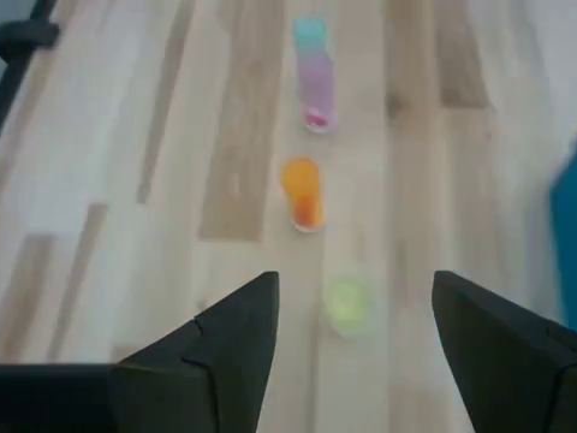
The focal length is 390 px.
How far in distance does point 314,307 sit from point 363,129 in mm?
140

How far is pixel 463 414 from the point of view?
8.50 inches

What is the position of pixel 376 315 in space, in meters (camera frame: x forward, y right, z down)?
(0.244, 0.056, 0.063)

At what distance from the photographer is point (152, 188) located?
0.990 ft

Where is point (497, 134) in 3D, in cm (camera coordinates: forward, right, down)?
(28.2, 15.7, -6.2)

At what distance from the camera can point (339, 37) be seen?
1.104 feet

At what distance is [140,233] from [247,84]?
5.78 inches

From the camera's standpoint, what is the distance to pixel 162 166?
308mm

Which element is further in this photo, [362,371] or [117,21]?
[117,21]

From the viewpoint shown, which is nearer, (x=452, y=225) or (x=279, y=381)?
(x=279, y=381)

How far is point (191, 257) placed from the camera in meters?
0.276

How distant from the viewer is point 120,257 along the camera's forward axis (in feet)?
0.928

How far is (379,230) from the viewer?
10.44 inches

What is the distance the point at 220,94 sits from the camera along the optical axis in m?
0.328

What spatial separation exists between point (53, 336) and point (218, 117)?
193 millimetres

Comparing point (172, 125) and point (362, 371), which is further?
point (172, 125)

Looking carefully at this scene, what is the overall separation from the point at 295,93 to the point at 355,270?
15.4cm
